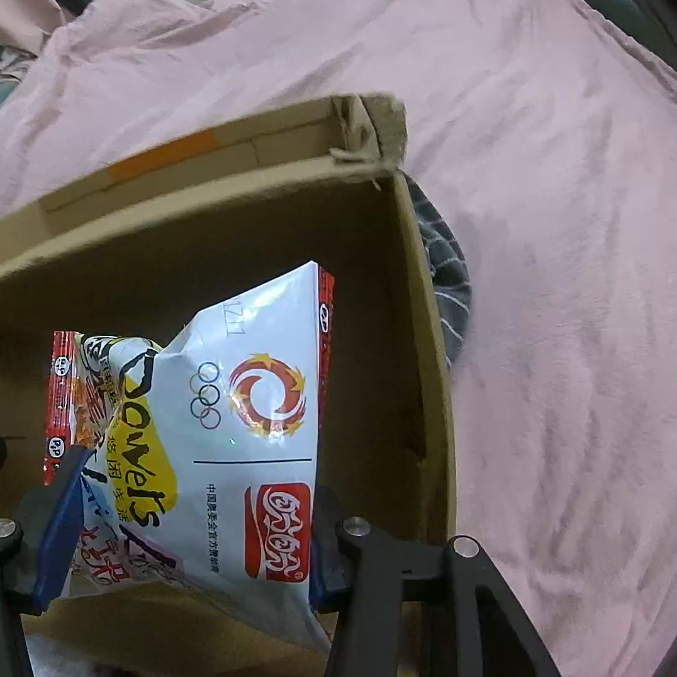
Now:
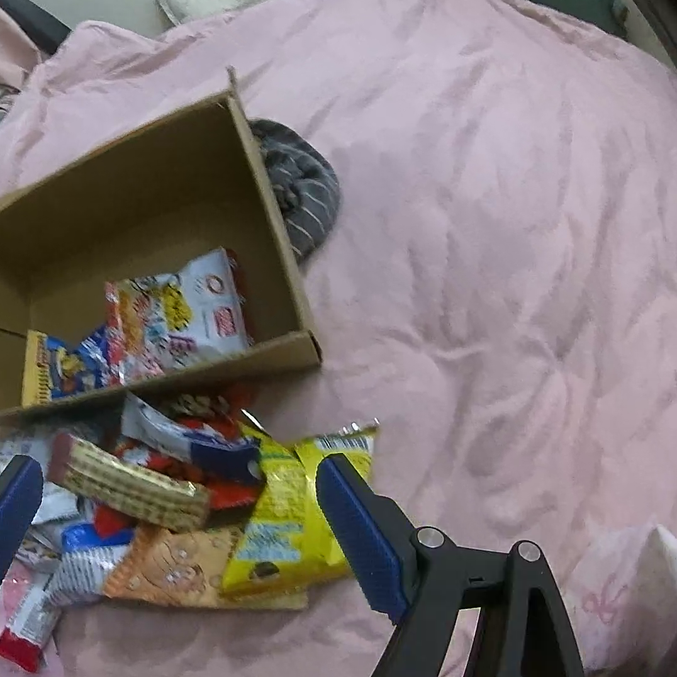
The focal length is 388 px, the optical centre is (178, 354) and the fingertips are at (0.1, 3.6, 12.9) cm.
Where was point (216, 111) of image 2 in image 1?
[370, 193]
